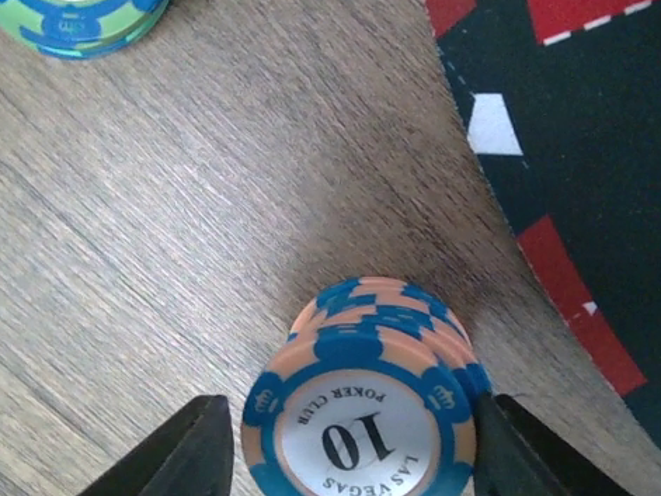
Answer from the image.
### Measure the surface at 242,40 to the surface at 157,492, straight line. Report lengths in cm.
~8 centimetres

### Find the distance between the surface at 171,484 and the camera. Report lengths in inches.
~3 inches

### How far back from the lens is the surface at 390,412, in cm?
~9 centimetres

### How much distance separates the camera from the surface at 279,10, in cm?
~11 centimetres

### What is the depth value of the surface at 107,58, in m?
~0.11 metres

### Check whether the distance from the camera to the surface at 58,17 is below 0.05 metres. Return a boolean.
false

